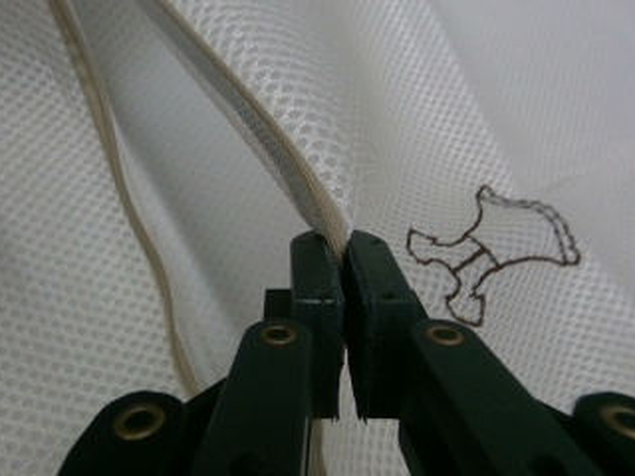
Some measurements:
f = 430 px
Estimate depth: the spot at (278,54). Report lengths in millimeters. It's 91 millimeters away.
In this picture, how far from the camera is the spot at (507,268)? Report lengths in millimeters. I'd estimate 189 millimeters.
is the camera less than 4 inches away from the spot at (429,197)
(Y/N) N.
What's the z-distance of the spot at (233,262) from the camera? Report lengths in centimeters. Looks like 15.5 centimeters.
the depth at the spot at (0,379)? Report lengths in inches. About 4.8 inches.
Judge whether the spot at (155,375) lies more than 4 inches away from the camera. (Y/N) Y.
